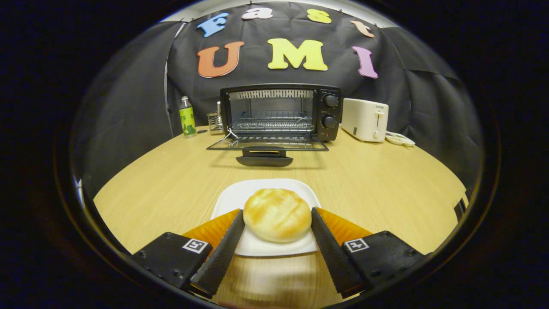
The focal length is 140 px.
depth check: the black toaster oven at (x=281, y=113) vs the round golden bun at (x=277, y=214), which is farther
I think the black toaster oven.

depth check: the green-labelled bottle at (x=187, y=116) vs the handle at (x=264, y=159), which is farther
I think the green-labelled bottle.

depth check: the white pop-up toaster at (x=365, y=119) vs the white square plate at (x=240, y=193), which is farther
I think the white pop-up toaster.

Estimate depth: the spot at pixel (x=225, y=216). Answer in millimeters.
Roughly 126 millimeters from the viewpoint.

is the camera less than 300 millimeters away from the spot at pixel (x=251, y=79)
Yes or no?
No

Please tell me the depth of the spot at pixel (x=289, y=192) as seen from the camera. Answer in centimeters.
Approximately 14.1 centimeters.

